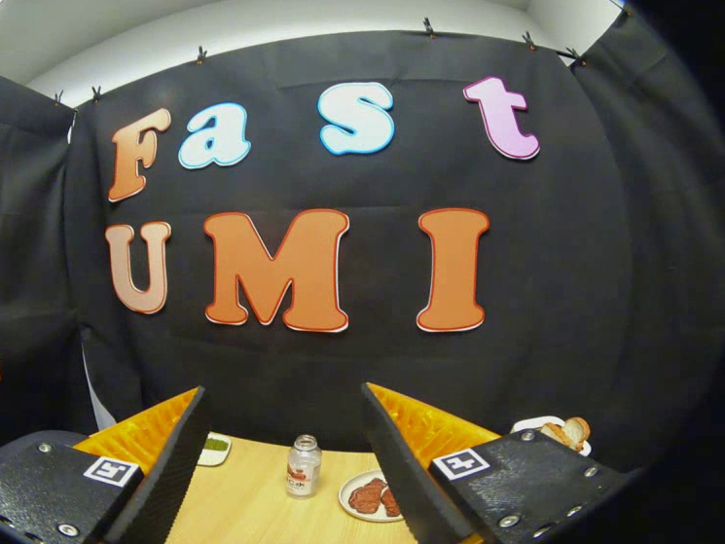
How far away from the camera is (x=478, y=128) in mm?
654

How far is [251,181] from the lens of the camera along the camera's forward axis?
0.675 meters

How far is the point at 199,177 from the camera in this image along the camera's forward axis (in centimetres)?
67.7

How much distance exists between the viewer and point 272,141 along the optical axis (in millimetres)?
670

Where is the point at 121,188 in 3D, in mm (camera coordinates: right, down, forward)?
(-683, -275, 673)

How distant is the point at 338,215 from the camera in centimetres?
67.1

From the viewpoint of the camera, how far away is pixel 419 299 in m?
0.676

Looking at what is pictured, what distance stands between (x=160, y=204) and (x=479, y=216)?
80.2cm

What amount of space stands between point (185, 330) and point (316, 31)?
1.077 metres

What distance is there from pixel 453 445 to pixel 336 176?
0.659 metres

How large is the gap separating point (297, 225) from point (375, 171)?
22.3cm

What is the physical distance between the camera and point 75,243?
0.662 metres

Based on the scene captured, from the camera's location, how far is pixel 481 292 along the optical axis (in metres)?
0.667

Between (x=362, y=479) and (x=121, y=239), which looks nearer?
(x=362, y=479)

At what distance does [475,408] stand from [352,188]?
0.658 meters

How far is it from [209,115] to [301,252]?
0.496 meters

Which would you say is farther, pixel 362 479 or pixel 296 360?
pixel 296 360

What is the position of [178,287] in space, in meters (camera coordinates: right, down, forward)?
(-0.469, 0.053, 0.705)

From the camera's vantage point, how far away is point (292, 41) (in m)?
0.660

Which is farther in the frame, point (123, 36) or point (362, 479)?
point (123, 36)

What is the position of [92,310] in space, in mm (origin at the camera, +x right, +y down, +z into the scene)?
(-823, 162, 703)
